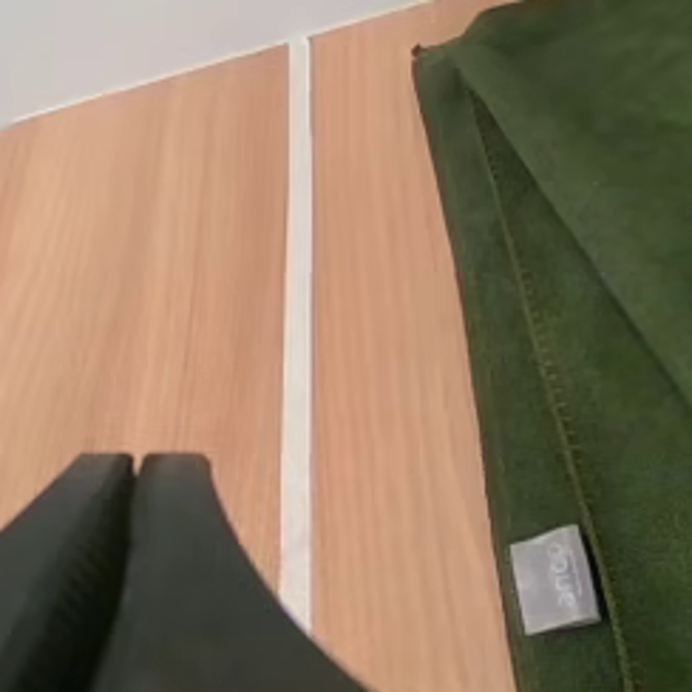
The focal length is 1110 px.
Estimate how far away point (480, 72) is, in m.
0.51
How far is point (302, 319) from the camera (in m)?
0.47
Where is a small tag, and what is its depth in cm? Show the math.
Position in the image: (554, 574)
Edge pixels: (542, 532), (563, 632)
Size in the image = √((563 − 542)² + (632 − 532)²) = 102 px
Physical size ≈ 3.2 cm
Distance from the camera = focal length × physical size ÷ size in the image = 1110 × 3.2 ÷ 102 = 34.8 cm
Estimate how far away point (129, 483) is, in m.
0.12
